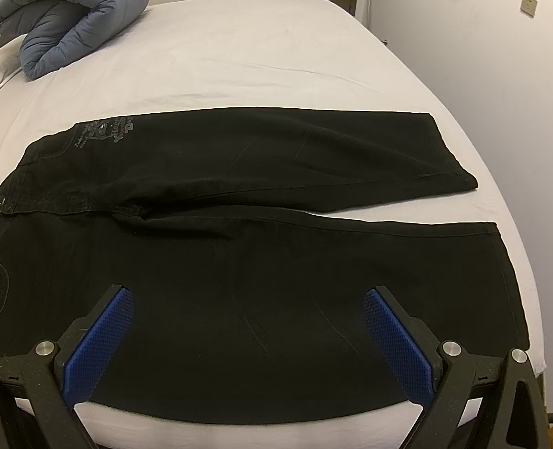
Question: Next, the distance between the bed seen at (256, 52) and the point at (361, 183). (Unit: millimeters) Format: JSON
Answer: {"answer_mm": 466}

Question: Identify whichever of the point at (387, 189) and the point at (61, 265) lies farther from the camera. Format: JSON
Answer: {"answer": "point at (387, 189)"}

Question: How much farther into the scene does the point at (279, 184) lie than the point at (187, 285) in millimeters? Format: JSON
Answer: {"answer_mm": 75}

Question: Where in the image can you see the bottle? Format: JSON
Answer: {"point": null}

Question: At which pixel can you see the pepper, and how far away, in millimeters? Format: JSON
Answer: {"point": null, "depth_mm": null}

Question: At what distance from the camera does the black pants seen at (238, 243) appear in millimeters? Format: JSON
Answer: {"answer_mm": 284}

